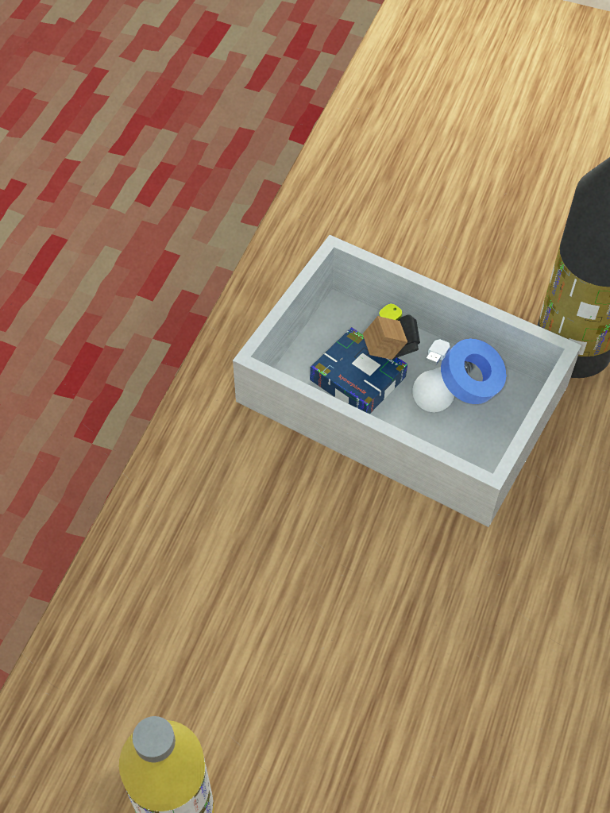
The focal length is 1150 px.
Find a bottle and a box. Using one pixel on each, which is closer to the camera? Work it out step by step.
Bottle: pixel (165, 769), depth: about 85.0 cm
Box: pixel (357, 372), depth: about 122.5 cm
Comparison: 85.0 < 122.5
Answer: bottle
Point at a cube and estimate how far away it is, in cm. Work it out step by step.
Location: (384, 337)
Edges: (370, 354), (399, 321)
Span in the image = sqrt((399 - 370)^2 + (354 - 321)^2) = 44 px
True span: about 4.9 cm
Distance from the camera = focal length * true span / span in the image = 1150 * 4.9 / 44 = 128.1 cm
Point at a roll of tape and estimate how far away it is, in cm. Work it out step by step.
Location: (486, 365)
Edges: (451, 349), (496, 394)
Span in the image = sqrt((496 - 451)^2 + (394 - 349)^2) = 64 px
True span: about 6.6 cm
Distance from the camera = focal length * true span / span in the image = 1150 * 6.6 / 64 = 118.6 cm
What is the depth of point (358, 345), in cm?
124.5
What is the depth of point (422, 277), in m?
1.239
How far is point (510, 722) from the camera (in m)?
1.043
